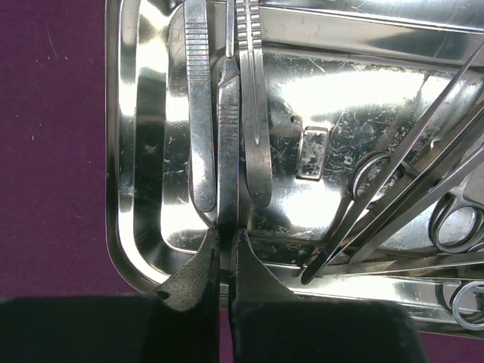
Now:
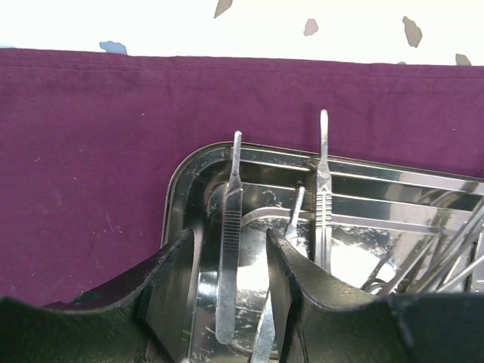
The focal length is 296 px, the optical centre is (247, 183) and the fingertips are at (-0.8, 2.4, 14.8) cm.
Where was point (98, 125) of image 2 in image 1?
out of view
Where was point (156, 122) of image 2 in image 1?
out of view
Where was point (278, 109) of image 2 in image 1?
out of view
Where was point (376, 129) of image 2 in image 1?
out of view
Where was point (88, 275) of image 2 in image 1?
[37, 117]
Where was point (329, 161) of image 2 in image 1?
out of view
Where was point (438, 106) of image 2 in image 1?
out of view
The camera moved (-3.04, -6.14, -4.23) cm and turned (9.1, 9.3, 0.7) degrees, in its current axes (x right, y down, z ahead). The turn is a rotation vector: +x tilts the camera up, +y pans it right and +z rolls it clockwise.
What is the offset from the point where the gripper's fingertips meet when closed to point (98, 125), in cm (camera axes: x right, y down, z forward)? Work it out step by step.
Same point in image 1: out of view, so can't triangulate
Depth: about 15.9 cm
Right of the camera = (x - centre x) * depth / focal length = (98 - 247) * 15.9 / 296 = -8.0 cm
Down from the camera = (y - centre y) * depth / focal length = (125 - 183) * 15.9 / 296 = -3.1 cm
From the fingertips = (right, down, depth) - fingertips = (-8.0, -3.1, 15.9) - (-0.8, 2.4, 14.8) = (-7.2, -5.5, 1.1) cm
Would the fingertips close on that exact spot? no
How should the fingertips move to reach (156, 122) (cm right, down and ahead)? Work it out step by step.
Same point in image 1: out of view, so can't triangulate
Depth: about 16.2 cm
Right of the camera = (x - centre x) * depth / focal length = (156 - 247) * 16.2 / 296 = -5.0 cm
Down from the camera = (y - centre y) * depth / focal length = (122 - 183) * 16.2 / 296 = -3.3 cm
From the fingertips = (right, down, depth) - fingertips = (-5.0, -3.3, 16.2) - (-0.8, 2.4, 14.8) = (-4.2, -5.7, 1.4) cm
Would the fingertips close on that exact spot? no
